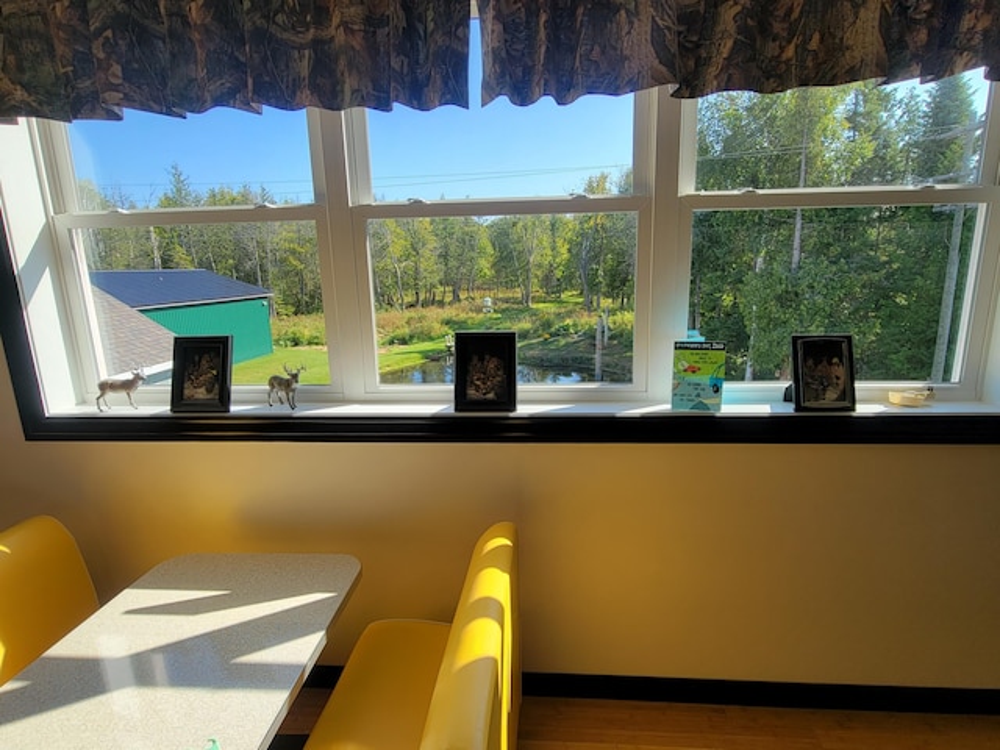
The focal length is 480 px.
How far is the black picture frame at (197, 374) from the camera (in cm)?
145.0
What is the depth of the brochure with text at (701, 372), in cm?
131.8
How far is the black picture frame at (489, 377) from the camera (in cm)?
140.3
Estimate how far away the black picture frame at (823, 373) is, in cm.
132.8
